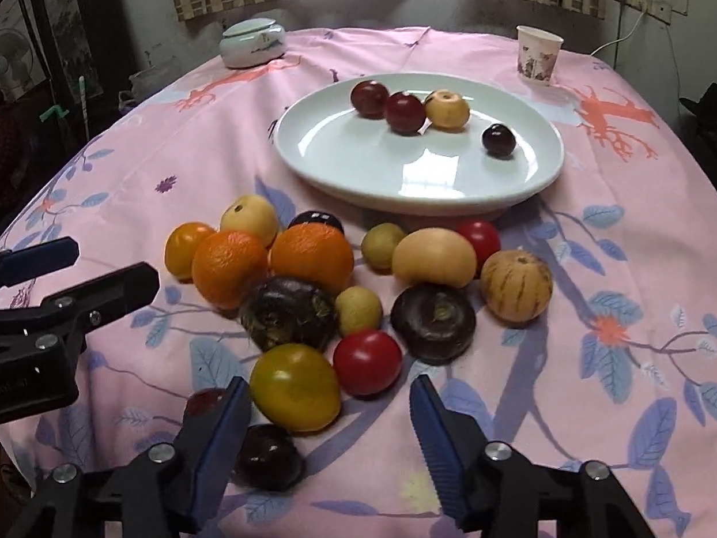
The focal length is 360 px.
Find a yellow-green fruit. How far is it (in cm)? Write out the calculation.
Position in the image: (359, 308)
Endpoints: (337, 314), (381, 303)
Span in pixels = sqrt((381 - 337)^2 + (314 - 303)^2) = 45 px
Physical span ≈ 2.2 cm
Depth = focal length * physical span / span in pixels = 360 * 2.2 / 45 = 17.6 cm
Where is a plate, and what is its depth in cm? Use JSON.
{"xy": [433, 173], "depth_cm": 26.3}
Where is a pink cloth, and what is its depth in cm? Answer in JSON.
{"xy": [635, 326], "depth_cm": 15.6}
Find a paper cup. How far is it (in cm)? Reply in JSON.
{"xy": [539, 48], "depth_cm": 34.1}
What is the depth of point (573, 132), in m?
0.29
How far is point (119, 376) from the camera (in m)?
0.17
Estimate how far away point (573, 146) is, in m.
0.28
